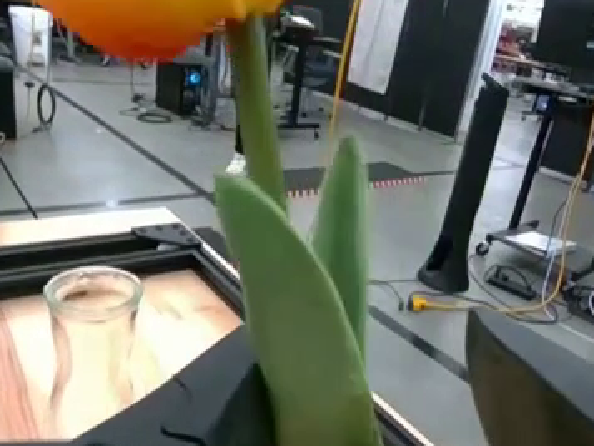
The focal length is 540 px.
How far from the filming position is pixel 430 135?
597.2cm

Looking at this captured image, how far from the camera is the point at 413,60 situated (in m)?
5.814

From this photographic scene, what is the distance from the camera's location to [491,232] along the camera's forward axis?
3.387 meters

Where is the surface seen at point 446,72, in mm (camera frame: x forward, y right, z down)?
(5555, 1564, -1563)

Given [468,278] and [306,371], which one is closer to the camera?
[306,371]

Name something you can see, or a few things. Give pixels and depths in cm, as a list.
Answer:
- leaf (287, 370): 7.9 cm

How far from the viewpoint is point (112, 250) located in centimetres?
60.7

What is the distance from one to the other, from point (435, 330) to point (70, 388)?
2.199 m

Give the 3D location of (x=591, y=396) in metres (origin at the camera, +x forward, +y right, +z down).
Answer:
(0.066, 0.038, 0.022)

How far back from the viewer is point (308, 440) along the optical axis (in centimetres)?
8.3

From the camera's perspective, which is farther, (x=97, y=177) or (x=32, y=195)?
(x=97, y=177)

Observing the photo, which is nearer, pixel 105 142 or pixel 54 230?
pixel 54 230

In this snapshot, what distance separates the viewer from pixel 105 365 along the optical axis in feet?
0.905

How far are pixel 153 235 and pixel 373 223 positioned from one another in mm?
2856

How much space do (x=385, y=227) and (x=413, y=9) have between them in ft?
11.079

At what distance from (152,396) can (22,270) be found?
521mm

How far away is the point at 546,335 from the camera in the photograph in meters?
2.408

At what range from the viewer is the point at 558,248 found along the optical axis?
2.900m
